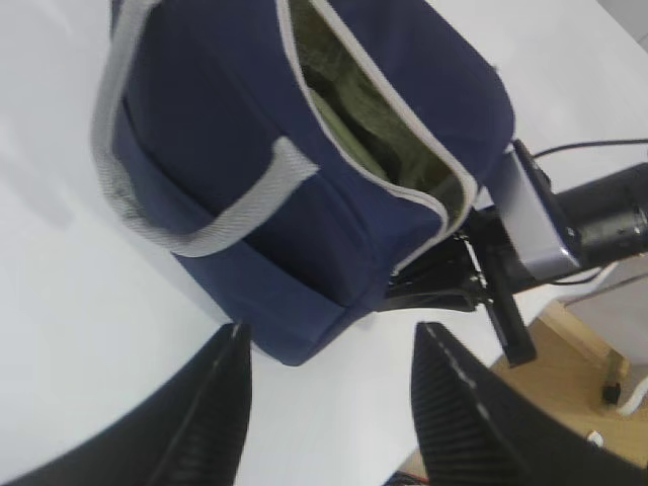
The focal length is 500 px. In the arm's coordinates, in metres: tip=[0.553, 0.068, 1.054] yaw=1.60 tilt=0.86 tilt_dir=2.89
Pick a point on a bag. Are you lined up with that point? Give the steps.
Bag: pixel (298, 146)
Going straight down, the gripper lands at: (209, 428)
Error right in the picture ≈ 0.001 m
Error up in the picture ≈ 0.093 m
Picture right, in the arm's axes = (cos(yaw), sin(yaw)) = (cos(1.60), sin(1.60)) = (-0.029, 1.000)
Picture up, in the arm's axes = (-sin(yaw), cos(yaw)) = (-1.000, -0.029)
Move = error right · picture right + error up · picture up = 0.001 · (-0.029, 1.000) + 0.093 · (-1.000, -0.029) = (-0.093, -0.002) m
Target = tip + move = (0.553, 0.068) + (-0.093, -0.002) = (0.460, 0.066) m
Length of the move = √((-0.093)² + (-0.002)²) = 0.093 m
Lined up (within 0.02 m)? 0.093 ≥ 0.02, so no
